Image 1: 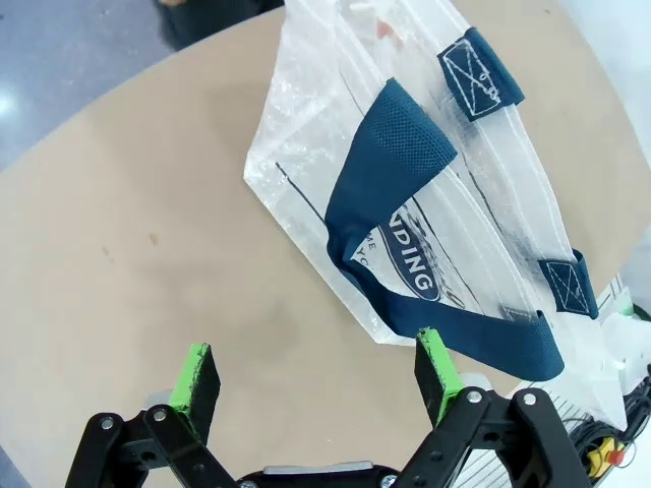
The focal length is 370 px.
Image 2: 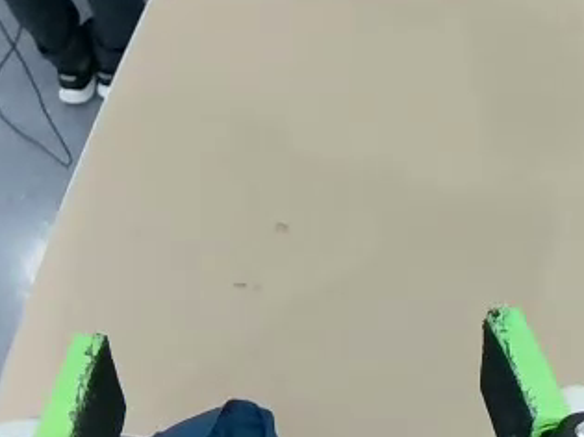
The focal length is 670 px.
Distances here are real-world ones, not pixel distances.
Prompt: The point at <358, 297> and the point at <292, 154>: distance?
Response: around 14 centimeters

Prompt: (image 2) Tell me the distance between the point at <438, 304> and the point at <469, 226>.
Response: around 8 centimeters

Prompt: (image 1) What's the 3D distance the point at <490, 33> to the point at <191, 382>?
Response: around 61 centimeters

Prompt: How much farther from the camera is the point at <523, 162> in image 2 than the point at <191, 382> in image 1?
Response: 47 centimeters

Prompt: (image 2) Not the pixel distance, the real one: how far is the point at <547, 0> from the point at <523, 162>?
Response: around 20 centimeters

